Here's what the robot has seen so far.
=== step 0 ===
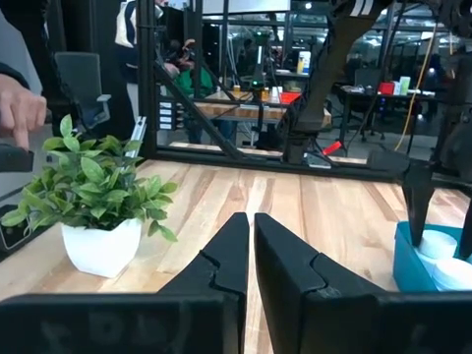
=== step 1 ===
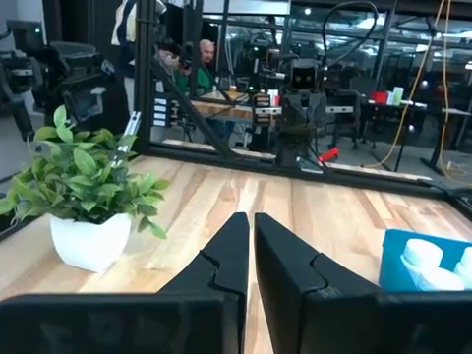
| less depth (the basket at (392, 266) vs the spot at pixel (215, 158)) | The basket at (392, 266). |
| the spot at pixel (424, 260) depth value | 34 cm. |
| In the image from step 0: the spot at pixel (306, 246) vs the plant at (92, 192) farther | The plant at (92, 192). |
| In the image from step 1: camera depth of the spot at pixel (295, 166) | 77 cm. |
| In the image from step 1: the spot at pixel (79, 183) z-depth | 29 cm. |
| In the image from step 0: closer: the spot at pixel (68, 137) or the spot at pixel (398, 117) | The spot at pixel (68, 137). |
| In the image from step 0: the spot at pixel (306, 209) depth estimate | 58 cm. |
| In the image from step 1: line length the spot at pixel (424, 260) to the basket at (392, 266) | 4 cm. |
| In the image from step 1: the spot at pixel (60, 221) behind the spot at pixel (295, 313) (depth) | 27 cm. |
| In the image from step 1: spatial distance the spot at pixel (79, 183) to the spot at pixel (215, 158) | 50 cm. |
